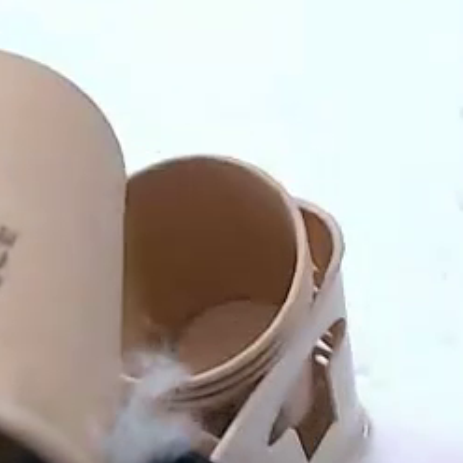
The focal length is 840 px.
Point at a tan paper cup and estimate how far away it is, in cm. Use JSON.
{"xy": [217, 267], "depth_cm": 30.0}
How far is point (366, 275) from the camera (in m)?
0.416
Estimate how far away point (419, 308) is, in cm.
39.9
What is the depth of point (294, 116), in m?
0.483
